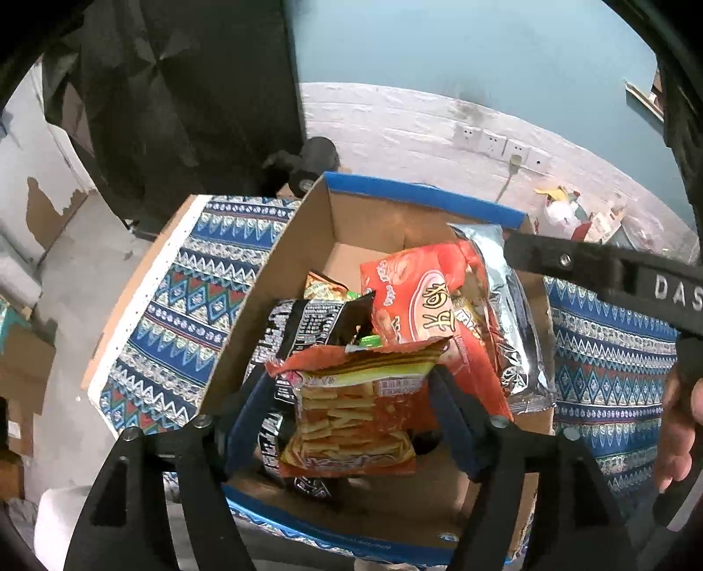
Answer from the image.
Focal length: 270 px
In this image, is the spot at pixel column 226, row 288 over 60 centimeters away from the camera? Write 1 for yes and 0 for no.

0

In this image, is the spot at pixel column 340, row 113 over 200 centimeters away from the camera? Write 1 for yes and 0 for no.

0

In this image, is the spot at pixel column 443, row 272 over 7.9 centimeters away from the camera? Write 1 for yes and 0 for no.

1

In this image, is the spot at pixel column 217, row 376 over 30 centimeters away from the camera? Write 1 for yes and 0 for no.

0

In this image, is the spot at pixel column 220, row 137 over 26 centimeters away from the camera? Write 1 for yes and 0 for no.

1

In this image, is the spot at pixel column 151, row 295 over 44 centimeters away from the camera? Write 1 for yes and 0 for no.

0

